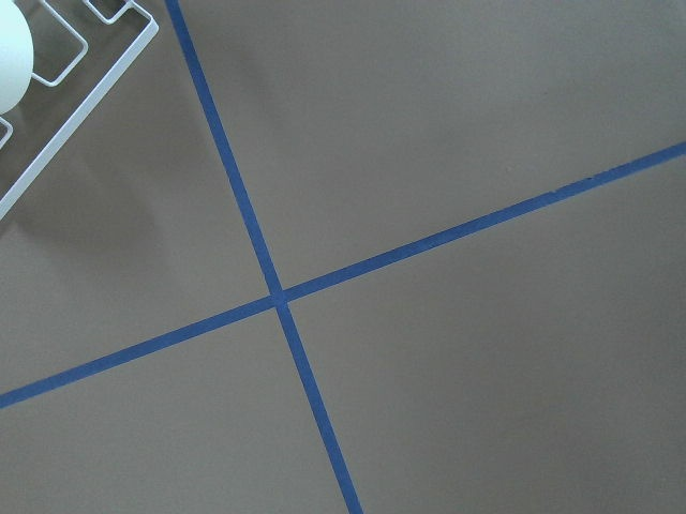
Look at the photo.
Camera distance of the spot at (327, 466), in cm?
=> 37.7 centimeters.
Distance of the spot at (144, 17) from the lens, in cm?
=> 39.3 centimeters.
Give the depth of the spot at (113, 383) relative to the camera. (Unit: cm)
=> 37.8 centimeters.
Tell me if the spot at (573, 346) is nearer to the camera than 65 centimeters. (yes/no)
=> Yes.
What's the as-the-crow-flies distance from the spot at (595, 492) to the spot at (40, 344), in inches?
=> 17.2 inches.
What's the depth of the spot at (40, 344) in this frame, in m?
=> 0.378 meters.
